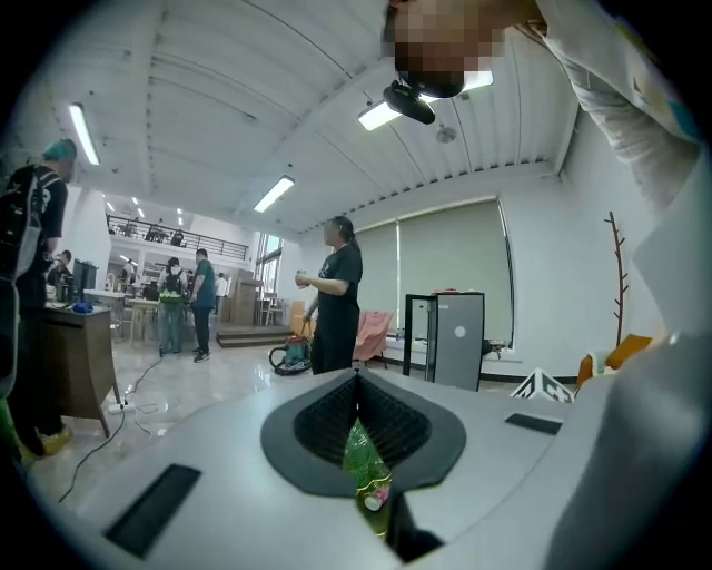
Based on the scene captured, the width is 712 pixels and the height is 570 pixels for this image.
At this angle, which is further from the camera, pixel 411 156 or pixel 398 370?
pixel 398 370

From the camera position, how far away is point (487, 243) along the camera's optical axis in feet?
6.842

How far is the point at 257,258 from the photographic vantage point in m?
5.281

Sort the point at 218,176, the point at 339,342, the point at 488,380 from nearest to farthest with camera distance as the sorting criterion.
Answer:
the point at 339,342 < the point at 488,380 < the point at 218,176

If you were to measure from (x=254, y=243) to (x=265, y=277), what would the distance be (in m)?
1.395

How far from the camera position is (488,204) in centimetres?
204.8

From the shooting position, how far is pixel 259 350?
2838mm

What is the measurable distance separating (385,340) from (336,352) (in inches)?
58.39

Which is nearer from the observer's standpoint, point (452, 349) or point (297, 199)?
point (452, 349)

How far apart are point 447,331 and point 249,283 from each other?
4.688 metres

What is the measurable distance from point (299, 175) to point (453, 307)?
276.0 cm

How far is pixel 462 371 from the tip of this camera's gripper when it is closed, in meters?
1.424

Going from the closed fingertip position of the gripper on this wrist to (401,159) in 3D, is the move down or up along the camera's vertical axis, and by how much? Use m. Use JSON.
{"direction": "up", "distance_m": 1.812}

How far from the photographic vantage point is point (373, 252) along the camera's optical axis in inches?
132.67

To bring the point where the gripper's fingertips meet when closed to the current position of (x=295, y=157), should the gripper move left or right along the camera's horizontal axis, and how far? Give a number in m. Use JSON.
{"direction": "left", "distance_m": 0.839}

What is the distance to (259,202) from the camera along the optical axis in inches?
95.74

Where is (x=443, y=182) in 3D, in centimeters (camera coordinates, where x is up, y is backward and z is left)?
(168.2, -225.6, -140.7)

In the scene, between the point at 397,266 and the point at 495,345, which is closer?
the point at 495,345

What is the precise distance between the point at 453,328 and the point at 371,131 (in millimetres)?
2246

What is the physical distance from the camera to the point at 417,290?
108.64 inches

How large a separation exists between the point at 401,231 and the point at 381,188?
0.847 m

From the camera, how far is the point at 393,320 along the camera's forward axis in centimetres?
297.8

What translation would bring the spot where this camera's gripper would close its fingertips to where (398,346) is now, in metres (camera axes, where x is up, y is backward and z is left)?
(-0.897, -2.450, -0.689)

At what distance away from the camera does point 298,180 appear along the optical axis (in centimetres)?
244.1

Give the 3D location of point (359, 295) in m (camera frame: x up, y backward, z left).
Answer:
(-0.174, -3.503, -0.100)

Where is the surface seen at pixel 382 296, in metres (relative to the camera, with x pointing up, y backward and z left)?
(-0.180, -3.169, -0.513)

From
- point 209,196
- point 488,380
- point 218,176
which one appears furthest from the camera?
point 209,196
